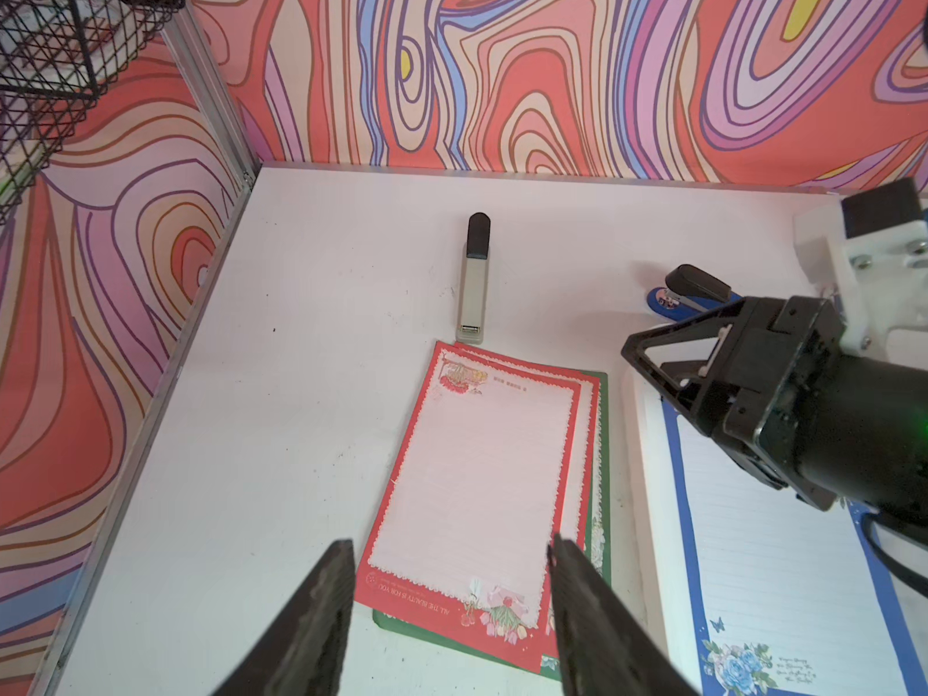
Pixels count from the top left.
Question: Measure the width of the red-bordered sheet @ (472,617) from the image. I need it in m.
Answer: About 0.17 metres across.

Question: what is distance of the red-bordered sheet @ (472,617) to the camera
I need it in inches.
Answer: The camera is 13 inches from the red-bordered sheet @ (472,617).

